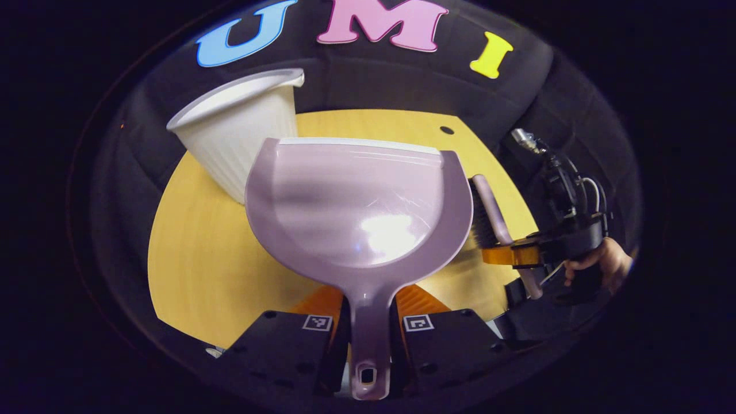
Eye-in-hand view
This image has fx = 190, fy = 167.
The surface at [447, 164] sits 174mm from the camera.
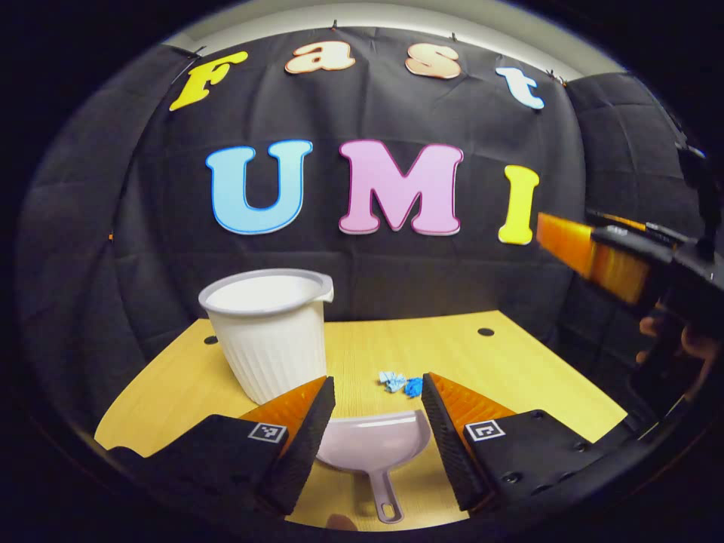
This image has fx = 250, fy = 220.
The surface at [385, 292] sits 692mm from the camera.
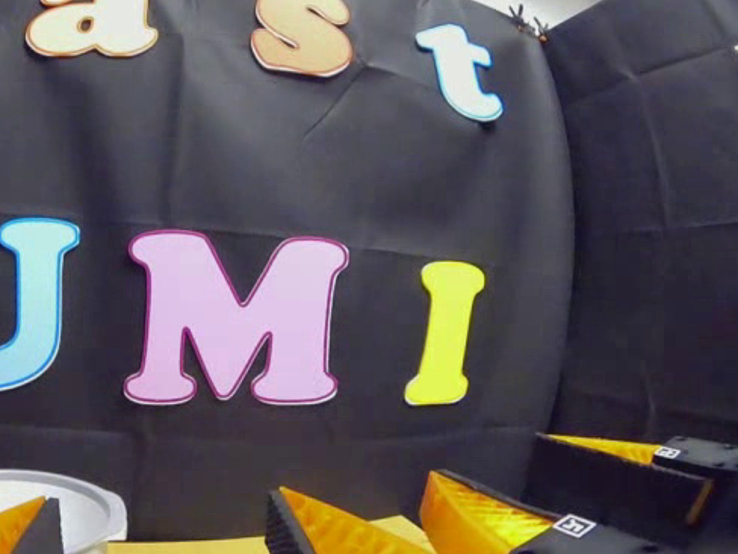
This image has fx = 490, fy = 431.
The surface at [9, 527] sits 81mm from the camera.
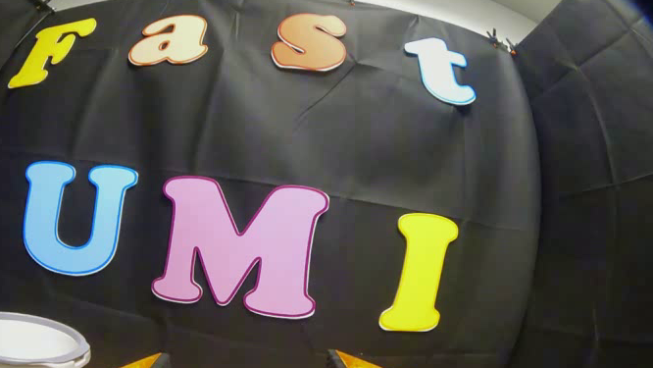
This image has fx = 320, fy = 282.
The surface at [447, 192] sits 730mm from the camera.
